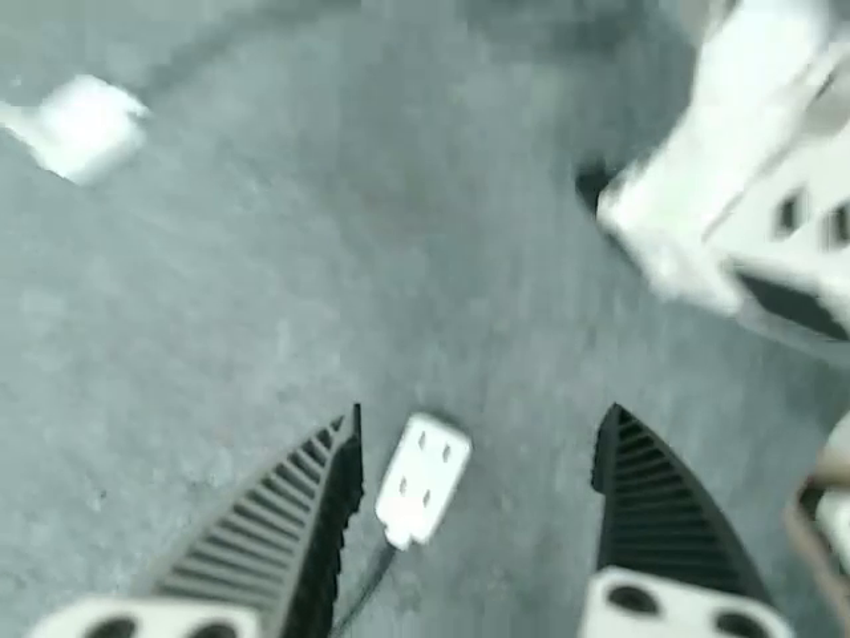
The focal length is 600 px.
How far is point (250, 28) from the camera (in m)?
0.33
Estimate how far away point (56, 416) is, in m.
0.33
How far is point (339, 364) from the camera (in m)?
0.31
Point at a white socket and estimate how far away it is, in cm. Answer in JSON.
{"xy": [423, 479], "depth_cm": 28.7}
